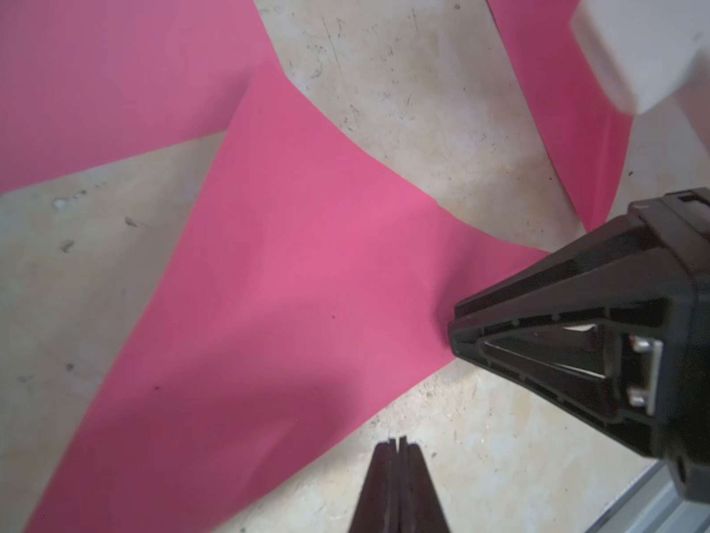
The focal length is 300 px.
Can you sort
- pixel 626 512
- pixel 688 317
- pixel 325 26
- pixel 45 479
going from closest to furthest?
pixel 688 317, pixel 45 479, pixel 325 26, pixel 626 512

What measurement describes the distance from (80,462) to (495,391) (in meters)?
0.169

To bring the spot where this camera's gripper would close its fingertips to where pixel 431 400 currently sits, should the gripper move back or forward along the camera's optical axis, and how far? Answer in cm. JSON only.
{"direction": "forward", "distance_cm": 4.5}

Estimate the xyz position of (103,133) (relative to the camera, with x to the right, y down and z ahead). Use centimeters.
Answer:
(-8.7, -4.3, 11.6)

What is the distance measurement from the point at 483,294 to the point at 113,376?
144 mm

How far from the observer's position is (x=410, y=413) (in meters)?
0.135

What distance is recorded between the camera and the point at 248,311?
122mm

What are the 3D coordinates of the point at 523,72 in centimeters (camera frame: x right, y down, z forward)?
(9.6, -10.3, 16.3)

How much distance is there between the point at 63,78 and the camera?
115 mm

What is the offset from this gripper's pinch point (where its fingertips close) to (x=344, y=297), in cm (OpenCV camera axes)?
(-1.4, -4.1, 3.7)

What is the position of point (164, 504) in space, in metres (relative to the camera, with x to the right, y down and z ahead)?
(-0.068, 0.080, 0.112)

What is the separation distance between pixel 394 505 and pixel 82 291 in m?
0.119

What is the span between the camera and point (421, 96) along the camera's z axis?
0.483 ft

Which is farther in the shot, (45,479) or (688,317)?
(45,479)

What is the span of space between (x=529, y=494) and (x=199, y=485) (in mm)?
159

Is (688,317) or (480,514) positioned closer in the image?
(688,317)

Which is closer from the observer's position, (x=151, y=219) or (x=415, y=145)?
(x=151, y=219)

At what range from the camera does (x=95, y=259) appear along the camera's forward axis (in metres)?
0.113

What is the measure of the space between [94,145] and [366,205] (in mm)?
99

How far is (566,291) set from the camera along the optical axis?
92 mm

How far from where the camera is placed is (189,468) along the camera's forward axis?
4.49 inches

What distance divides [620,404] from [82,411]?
0.592 ft

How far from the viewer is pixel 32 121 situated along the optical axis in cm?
11.2

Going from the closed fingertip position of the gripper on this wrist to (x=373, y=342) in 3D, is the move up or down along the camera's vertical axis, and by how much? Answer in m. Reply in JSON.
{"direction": "up", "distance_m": 0.022}

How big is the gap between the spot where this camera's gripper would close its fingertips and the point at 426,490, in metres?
0.028

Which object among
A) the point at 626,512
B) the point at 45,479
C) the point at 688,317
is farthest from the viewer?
the point at 626,512

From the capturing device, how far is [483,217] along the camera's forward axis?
0.494ft
